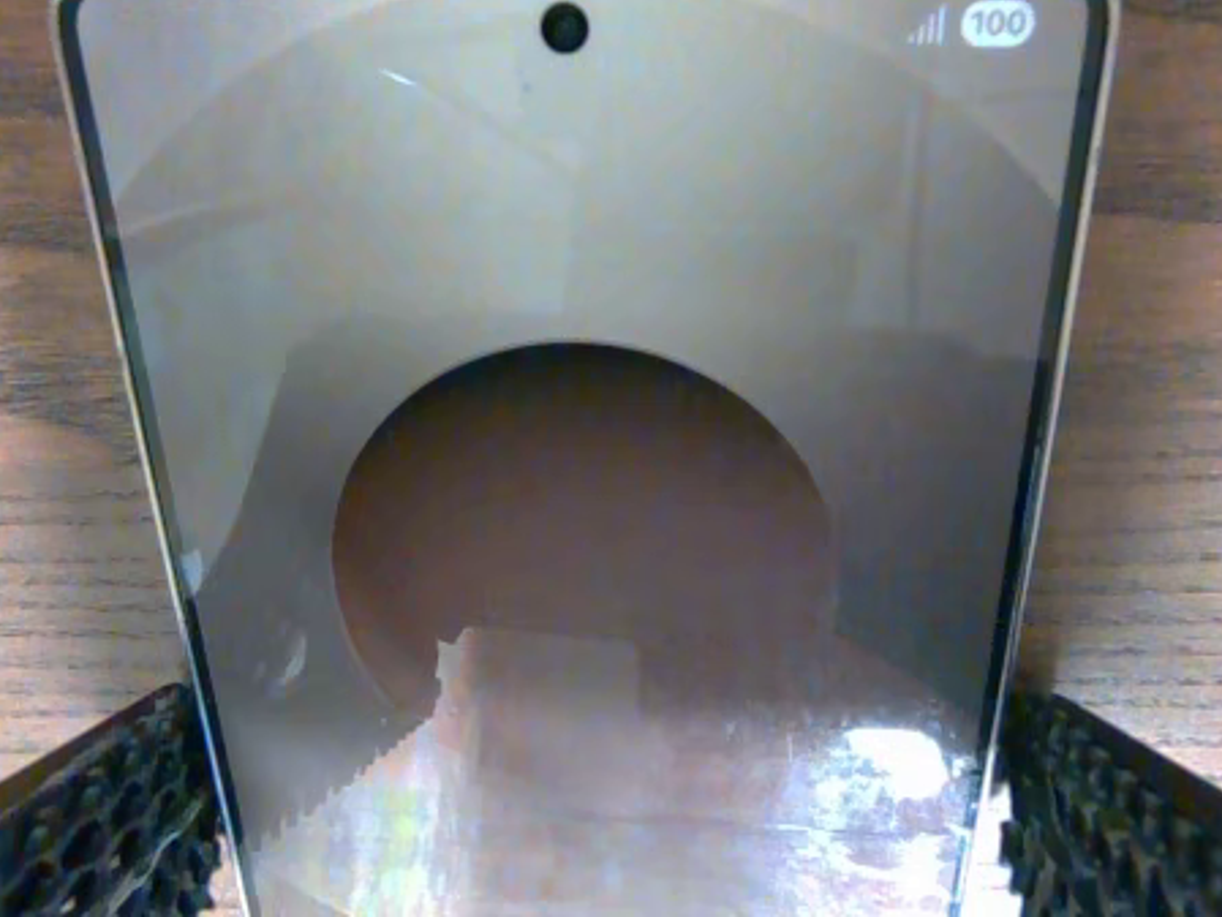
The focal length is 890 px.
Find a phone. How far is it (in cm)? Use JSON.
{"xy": [589, 227], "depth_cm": 6.7}
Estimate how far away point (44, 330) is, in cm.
8.1
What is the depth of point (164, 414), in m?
0.074
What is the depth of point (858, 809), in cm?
8.9
